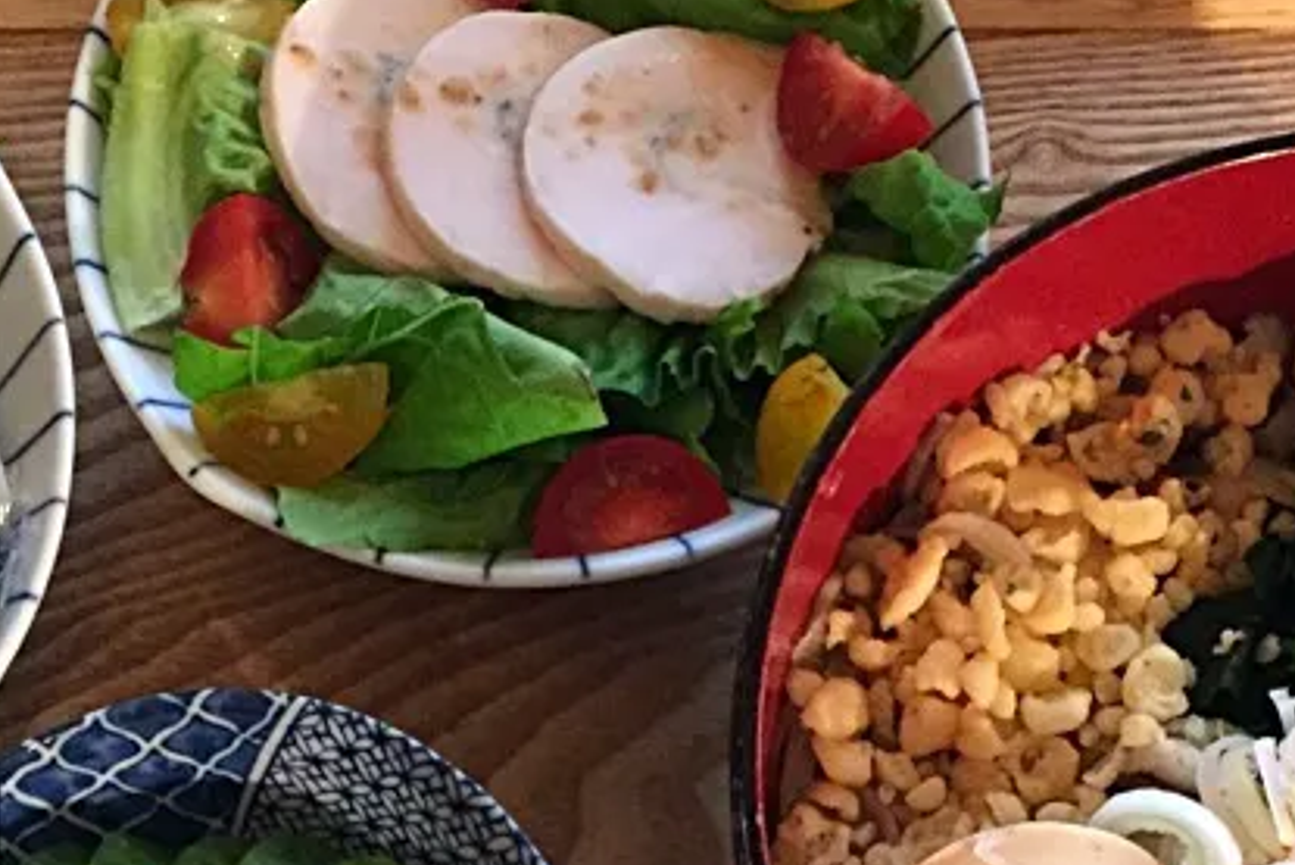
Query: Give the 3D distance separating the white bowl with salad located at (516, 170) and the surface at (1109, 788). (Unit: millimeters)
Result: 131 mm
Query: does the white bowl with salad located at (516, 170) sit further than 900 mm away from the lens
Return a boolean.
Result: false
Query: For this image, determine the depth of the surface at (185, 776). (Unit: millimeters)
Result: 435 mm
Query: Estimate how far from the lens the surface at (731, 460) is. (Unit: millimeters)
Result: 477 mm
